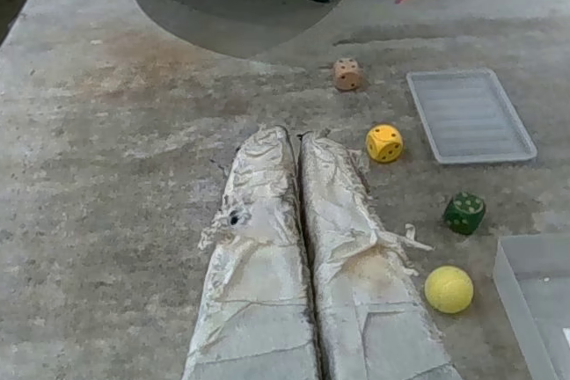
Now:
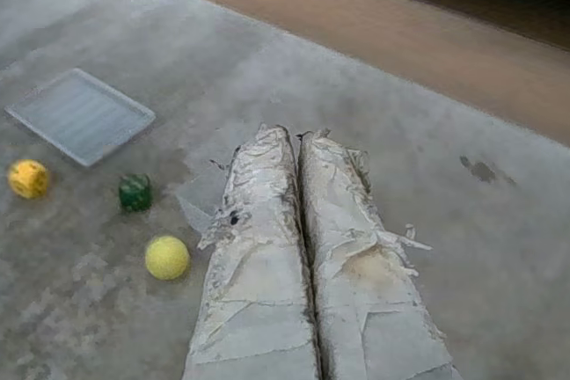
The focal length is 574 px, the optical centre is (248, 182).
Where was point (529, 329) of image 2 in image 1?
out of view
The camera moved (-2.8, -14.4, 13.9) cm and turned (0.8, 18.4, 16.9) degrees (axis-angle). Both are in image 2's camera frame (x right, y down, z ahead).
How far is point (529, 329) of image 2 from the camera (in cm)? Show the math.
Match in image 1: out of view, so can't triangulate
Depth by eye ≈ 79.5 cm
